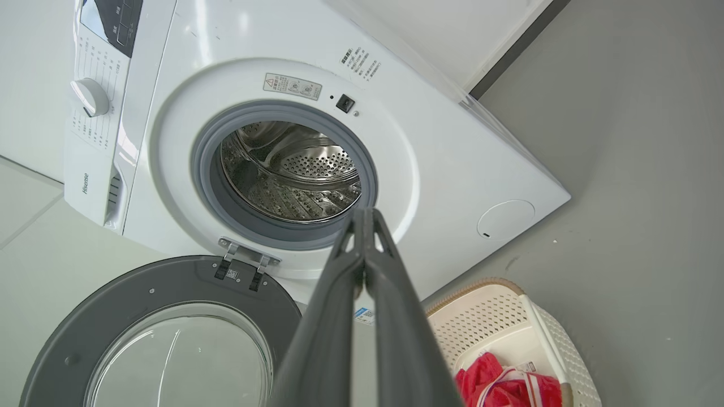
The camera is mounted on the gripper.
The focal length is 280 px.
Which is closer: the spot at <243, 99>, the point seen at <142, 298>?
Answer: the spot at <243, 99>
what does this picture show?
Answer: a robot gripper in front of an open white front-loading washing machine, with a laundry basket on the floor nearby.
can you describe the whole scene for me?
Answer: the view is tilted and shows a white front-loading washer with its round door swung open and a metal drum inside. a cream basket holding something red sits on the grey floor beside it. dark gripper fingers reach in from the bottom of the view.
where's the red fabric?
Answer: it's in the cream laundry basket.
Tell me how far into the scene the spot at <296, 259> sits, measured from the camera.
Answer: 65.9 centimetres
ok so the spot at <171, 284> and the spot at <438, 100>, which one is further away from the camera in this shot
Answer: the spot at <171, 284>
